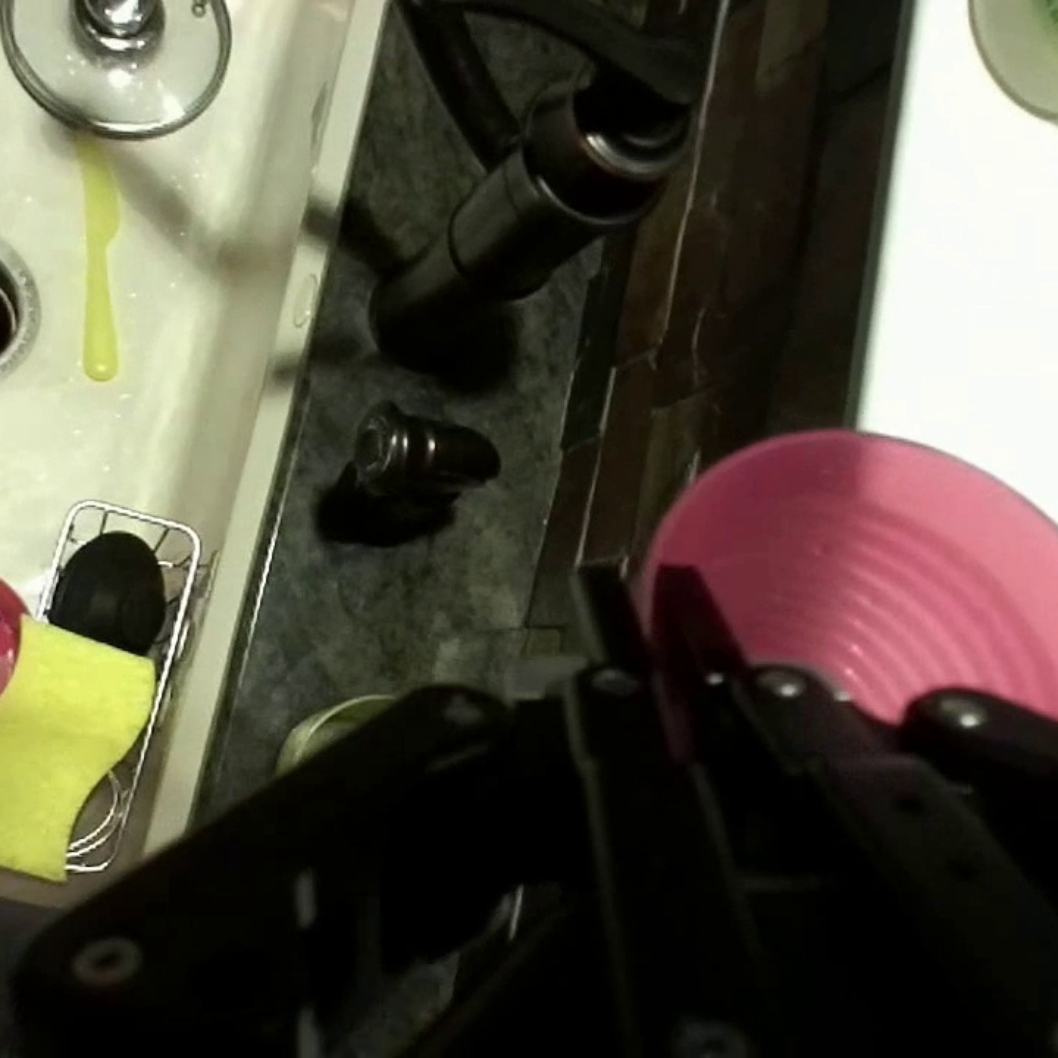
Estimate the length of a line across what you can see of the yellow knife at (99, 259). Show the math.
Actual size ≈ 16.5 cm
Endpoints: (97, 142), (103, 380)
Size in the image = √((103 − 97)² + (380 − 142)²) = 238 px
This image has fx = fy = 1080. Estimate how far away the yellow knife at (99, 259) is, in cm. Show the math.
Distance = focal length × actual size / size in the image = 1080 × 16.5 / 238 = 74.9 cm
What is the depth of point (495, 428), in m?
0.569
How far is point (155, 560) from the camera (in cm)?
58.5
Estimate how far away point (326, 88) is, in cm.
64.9
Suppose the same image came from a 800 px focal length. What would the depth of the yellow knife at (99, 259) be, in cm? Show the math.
Distance = focal length × actual size / size in the image = 800 × 16.5 / 238 = 55.5 cm
